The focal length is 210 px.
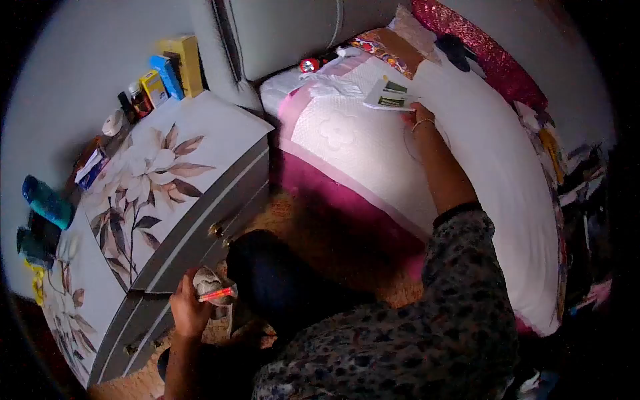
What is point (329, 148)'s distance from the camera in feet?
1.689

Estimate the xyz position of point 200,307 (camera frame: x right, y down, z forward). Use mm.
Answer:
(-197, 198, 290)

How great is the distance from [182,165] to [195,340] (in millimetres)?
363

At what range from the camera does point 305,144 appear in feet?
1.783

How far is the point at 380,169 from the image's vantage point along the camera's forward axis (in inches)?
19.30

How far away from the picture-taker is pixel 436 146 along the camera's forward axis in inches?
14.95

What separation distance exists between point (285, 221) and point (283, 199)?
0.098m

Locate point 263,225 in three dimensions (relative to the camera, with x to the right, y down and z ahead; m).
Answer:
(-0.208, 0.125, 0.876)

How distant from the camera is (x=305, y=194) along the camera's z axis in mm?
769

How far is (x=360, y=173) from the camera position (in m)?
0.515

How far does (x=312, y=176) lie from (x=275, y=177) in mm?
254

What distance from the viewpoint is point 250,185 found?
0.564 m

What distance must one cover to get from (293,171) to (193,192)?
398 millimetres

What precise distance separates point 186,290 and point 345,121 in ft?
1.637

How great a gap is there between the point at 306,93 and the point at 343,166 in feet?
0.706

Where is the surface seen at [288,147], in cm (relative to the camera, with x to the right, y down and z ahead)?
(-6.3, -14.2, 57.7)

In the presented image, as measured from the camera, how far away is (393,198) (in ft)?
1.684

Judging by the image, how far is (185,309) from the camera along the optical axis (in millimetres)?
271
